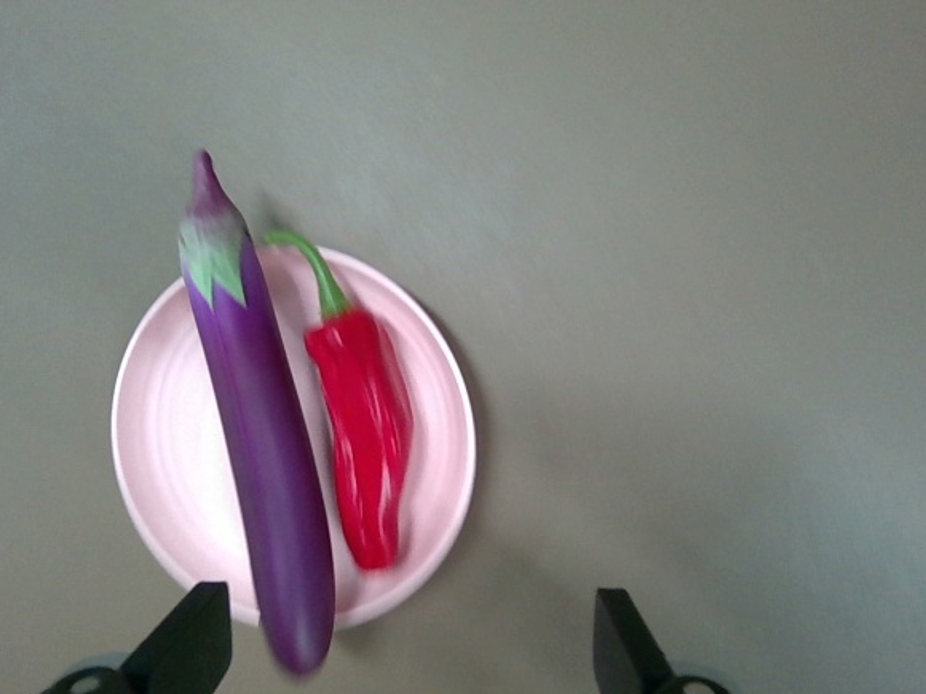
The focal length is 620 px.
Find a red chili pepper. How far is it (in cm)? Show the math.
Location: (363, 434)
Opposite edges: (317, 247), (398, 549)
Size in the image = √((398 - 317)² + (549 - 247)²) = 313 px
True size ≈ 15.6 cm
Depth = focal length × true size / size in the image = 620 × 15.6 / 313 = 30.9 cm
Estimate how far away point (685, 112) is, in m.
0.294
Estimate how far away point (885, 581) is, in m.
0.299
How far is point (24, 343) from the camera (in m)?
0.369
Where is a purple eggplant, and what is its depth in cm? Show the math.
Location: (265, 463)
Opposite edges: (200, 152), (316, 669)
Size in the image = √((316 - 200)² + (669 - 152)²) = 530 px
True size ≈ 25.2 cm
Depth = focal length × true size / size in the image = 620 × 25.2 / 530 = 29.5 cm
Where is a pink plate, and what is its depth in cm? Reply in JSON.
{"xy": [160, 449], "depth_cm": 34.5}
